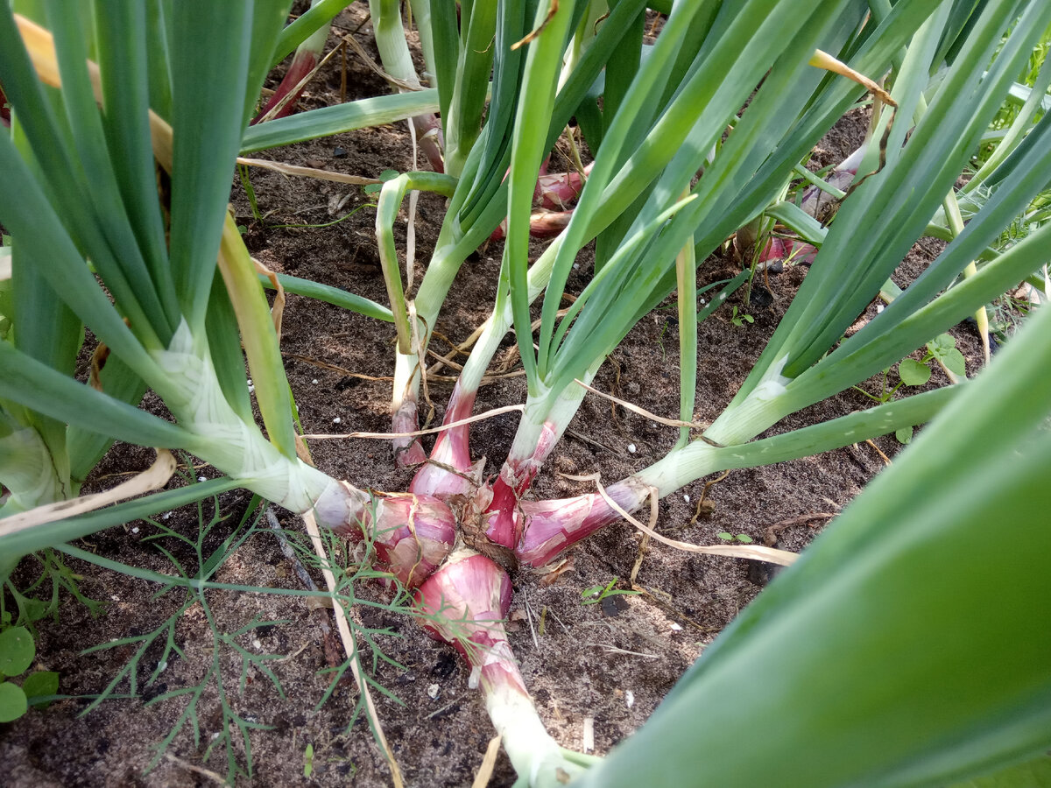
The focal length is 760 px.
(1) From the camera, how far is the purple onion skin near [472, 615]?
Solution: 271 millimetres
(2) Is the purple onion skin near [472, 615]'s width bigger than 10 millimetres?
Solution: Yes
